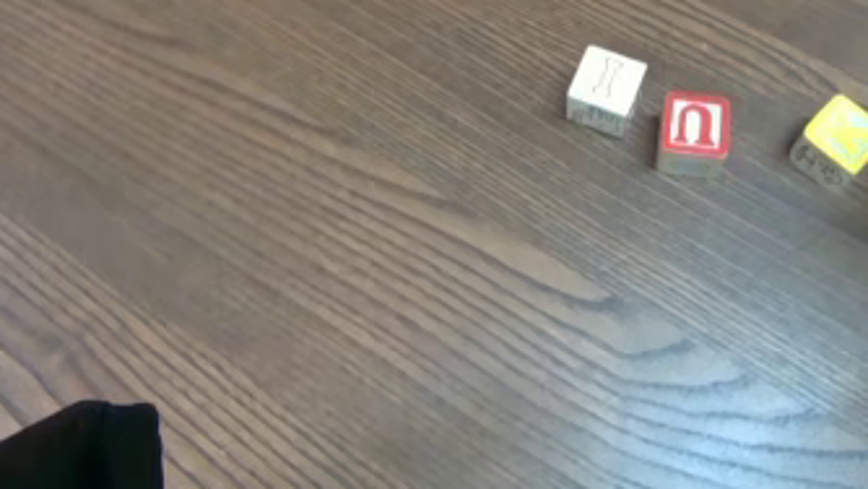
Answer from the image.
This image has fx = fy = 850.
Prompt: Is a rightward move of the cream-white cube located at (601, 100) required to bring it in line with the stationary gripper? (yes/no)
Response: No

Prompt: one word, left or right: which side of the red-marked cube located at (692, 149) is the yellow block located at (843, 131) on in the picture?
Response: Right

